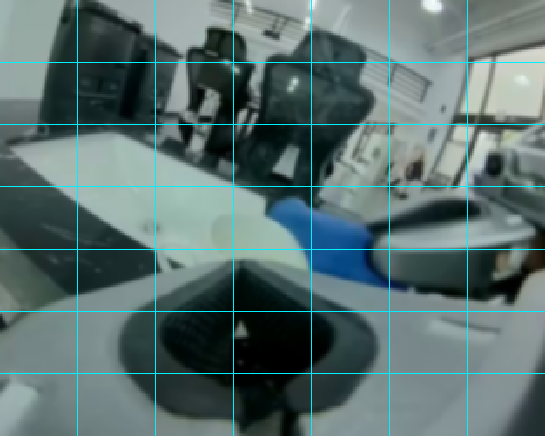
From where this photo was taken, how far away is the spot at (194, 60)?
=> The spot at (194, 60) sits about 1.044 m away.
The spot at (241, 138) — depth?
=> Somewhere near 1.268 m.
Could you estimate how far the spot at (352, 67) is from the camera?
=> Looks like 0.721 m.
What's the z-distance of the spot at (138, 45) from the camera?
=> Somewhere near 1.149 m.
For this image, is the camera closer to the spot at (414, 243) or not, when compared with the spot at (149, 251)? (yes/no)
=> yes
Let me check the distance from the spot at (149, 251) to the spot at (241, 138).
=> Roughly 1.205 m in a straight line.
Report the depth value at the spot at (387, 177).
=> That's 5.734 m.
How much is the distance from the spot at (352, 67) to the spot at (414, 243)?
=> Best guess: 0.912 m.
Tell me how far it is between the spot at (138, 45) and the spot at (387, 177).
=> That's roughly 6.380 m.
